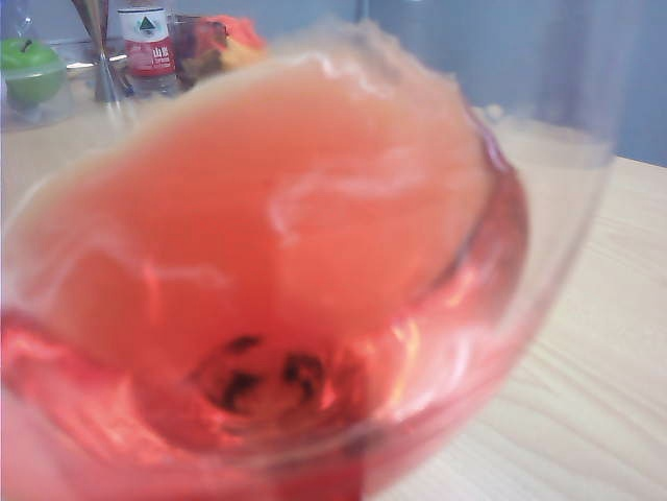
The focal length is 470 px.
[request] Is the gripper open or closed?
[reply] It can't be told from this photo, because the gripper's jaws aren't clearly visible.
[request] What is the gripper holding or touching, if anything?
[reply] A clear glass of reddish liquid is right in front of the camera, but no gripper fingers can be clearly seen, so it isn't certain that the gripper is holding it.
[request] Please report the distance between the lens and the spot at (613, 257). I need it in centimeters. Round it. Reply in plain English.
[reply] It's about 34 centimetres away.
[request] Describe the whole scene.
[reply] A clear, rounded glass with pinkish-red liquid tilted up one side fills most of the blurry view, above a light wood-grain table. Behind it at the upper left are a green apple, a metallic hourglass-shaped object, a bottle with a red and white label, and something red and orange. The background is a plain blue-grey surface.
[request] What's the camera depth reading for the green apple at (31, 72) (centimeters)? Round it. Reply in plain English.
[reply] That's 61 centimetres.
